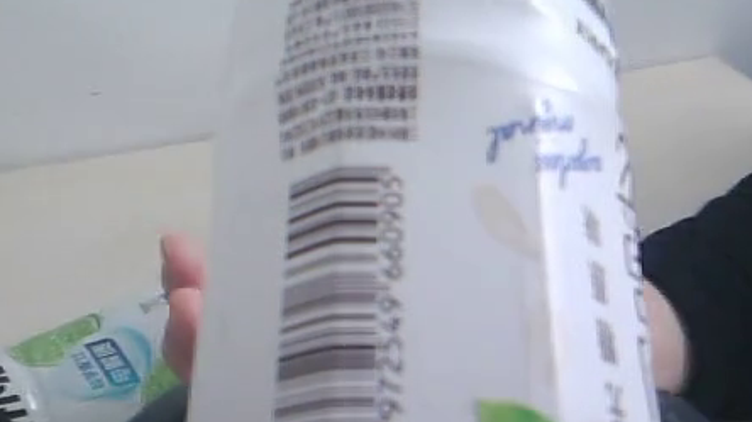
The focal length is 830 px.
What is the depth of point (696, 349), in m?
0.37
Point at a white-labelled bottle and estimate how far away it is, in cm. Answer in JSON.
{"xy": [427, 280], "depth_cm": 9.0}
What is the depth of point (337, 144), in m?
0.10
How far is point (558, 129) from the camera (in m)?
0.10
